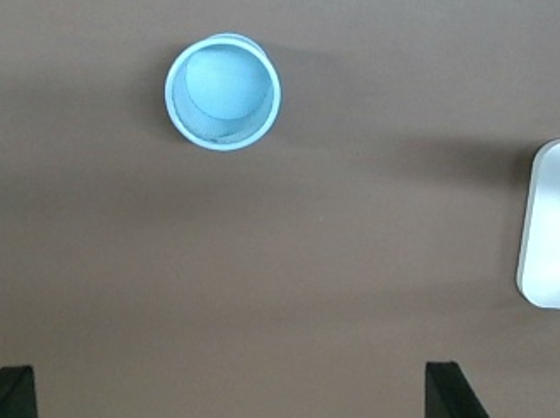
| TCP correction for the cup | left: 1.2 inches, then up: 1.9 inches |
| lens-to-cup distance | 23.5 inches |
